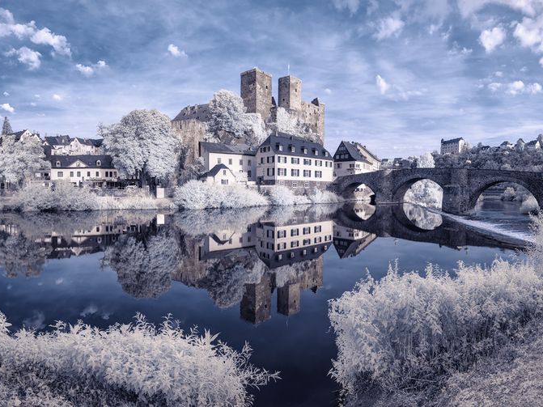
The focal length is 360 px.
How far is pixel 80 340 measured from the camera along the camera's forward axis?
639cm

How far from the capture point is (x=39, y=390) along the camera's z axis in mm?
5641

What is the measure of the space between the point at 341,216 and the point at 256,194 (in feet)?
51.4

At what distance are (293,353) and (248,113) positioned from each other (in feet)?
225

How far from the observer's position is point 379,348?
642 cm

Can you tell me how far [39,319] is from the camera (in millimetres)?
10914

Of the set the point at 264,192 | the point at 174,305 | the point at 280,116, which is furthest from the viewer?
the point at 280,116

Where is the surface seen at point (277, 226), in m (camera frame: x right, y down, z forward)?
(0.56, 1.99, 30.78)

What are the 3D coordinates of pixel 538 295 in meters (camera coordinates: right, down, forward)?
(6.40, 2.20, 8.23)

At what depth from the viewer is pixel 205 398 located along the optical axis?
18.9ft

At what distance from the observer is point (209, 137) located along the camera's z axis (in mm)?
66843

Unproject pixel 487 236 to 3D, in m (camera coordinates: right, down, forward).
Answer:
(15.56, 2.38, 24.95)

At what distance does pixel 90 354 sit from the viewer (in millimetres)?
6121

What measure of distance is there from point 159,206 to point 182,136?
1949cm

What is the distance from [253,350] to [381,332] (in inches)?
128

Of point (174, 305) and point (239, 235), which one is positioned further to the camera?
point (239, 235)

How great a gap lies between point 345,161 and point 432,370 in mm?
71311

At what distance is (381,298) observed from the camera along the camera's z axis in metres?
7.13

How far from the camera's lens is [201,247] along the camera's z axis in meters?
22.0

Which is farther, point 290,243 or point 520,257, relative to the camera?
point 290,243

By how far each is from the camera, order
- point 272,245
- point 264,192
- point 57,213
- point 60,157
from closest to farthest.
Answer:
point 272,245 → point 57,213 → point 264,192 → point 60,157

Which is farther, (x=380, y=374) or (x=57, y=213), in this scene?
(x=57, y=213)

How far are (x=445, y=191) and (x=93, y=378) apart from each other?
150ft
